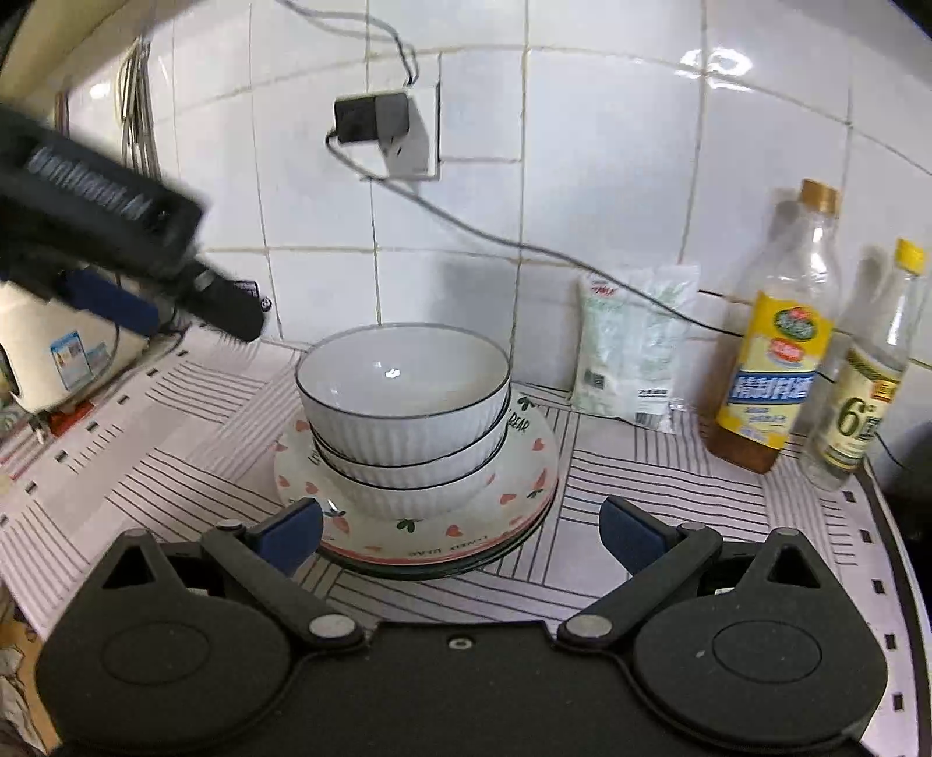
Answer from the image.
- Which image half, left or right, should the arm drop a lid in so it shares a side with the oil bottle at (787, 335)?
A: left
B: right
- B: right
- Which thirds line would the oil bottle at (787, 335) have to cross the centre of the frame to reach: right or left?
A: left
B: right
- A: left
